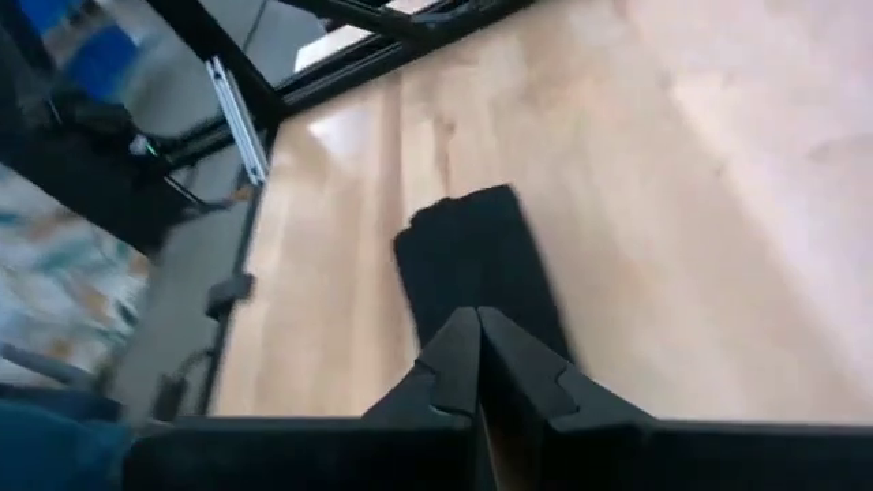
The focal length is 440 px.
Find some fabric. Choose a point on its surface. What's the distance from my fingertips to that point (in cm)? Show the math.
Where the fingertips would meet: pixel (481, 323), depth ~ 10.9 cm
Fabric: pixel (465, 247), depth ~ 29.0 cm
Forward = object depth - fingertip depth = 29.0 - 10.9 = 18.1 cm
Right of the fingertips ~ 0.7 cm
Down from the fingertips ~ -1.9 cm
Distance = sqrt(forward**2 + right**2 + down**2) = sqrt(18.1**2 + 0.7**2 + (-1.9)**2) = 18.2 cm
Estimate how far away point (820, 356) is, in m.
0.210
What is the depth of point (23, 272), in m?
1.655
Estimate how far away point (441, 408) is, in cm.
5.9
